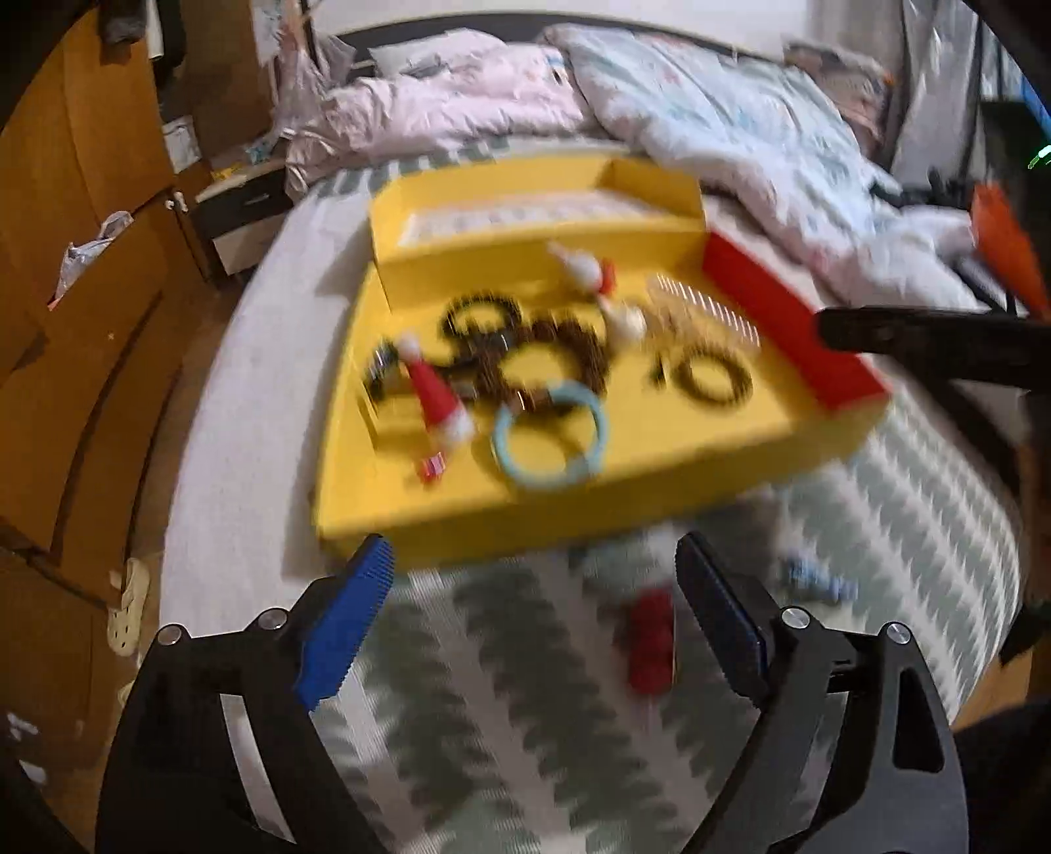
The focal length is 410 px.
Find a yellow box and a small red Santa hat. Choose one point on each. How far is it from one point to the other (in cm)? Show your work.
Yellow box: pixel (676, 454), depth ≈ 16.1 cm
Small red Santa hat: pixel (447, 419), depth ≈ 22.1 cm
Gap across the image ≈ 10.8 cm
Depth gap = 22.1 - 16.1 = 6.0 cm
Total distance = √(gap across the image² + depth gap²) = √(10.8² + 6.0²) = 12.4 cm
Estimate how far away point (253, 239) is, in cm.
109.7
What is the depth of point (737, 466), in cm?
17.7
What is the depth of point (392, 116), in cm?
60.2
